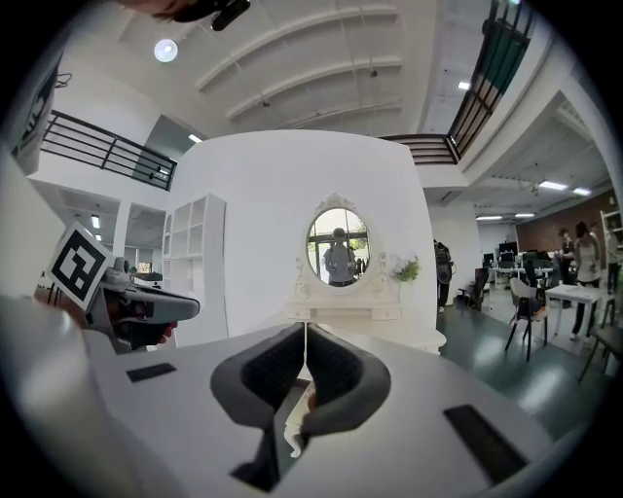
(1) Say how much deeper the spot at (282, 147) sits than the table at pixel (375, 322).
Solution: about 20.2 inches
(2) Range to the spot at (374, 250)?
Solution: about 36.2 inches
